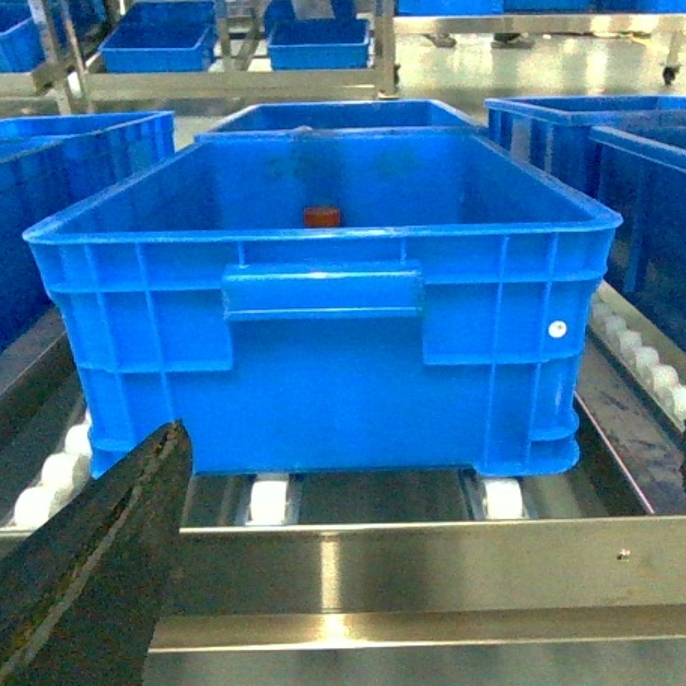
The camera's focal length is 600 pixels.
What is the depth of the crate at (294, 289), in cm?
32.4
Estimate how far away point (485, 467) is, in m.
0.37
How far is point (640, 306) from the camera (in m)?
0.63
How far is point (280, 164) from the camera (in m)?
0.70
